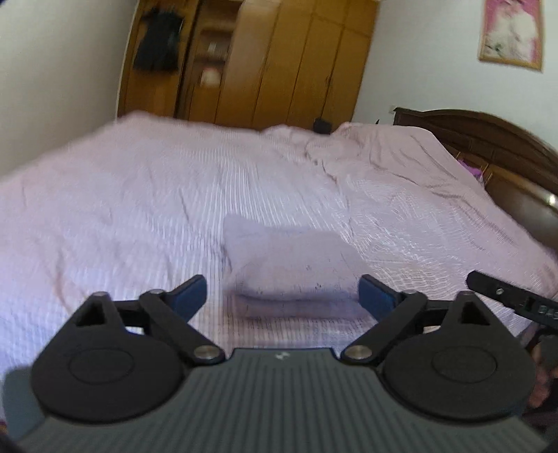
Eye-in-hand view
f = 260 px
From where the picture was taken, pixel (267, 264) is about 33 centimeters away.
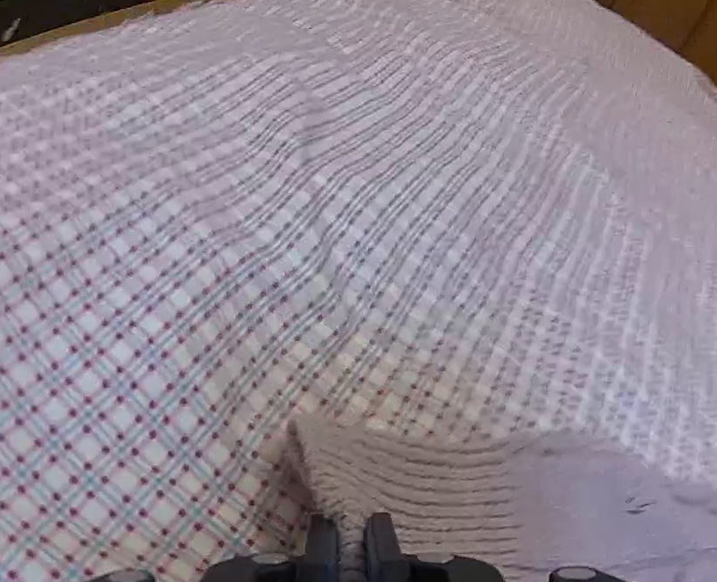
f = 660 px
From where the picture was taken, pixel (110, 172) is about 22 centimeters away.
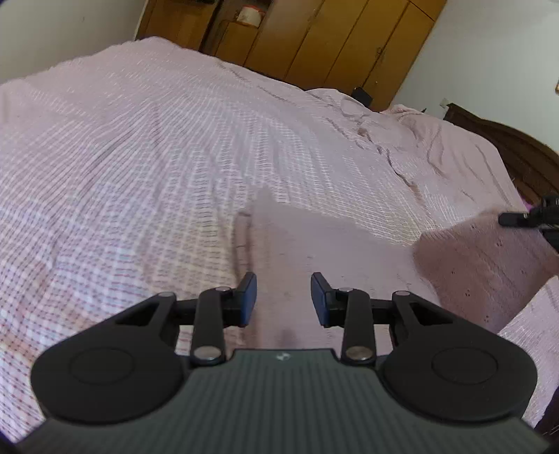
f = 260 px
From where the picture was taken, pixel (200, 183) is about 30 centimeters away.
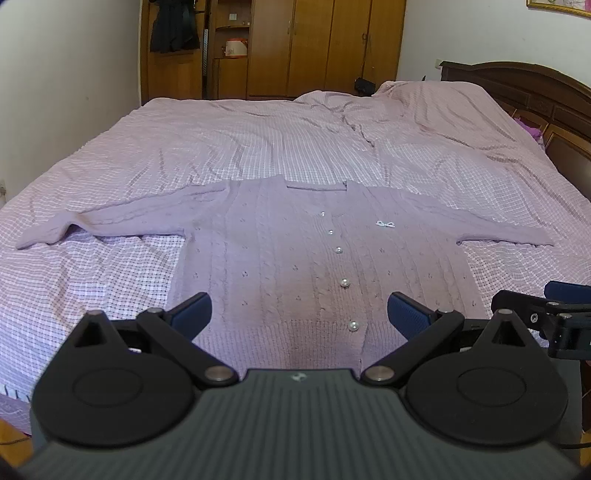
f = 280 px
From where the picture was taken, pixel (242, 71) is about 248 centimeters away.
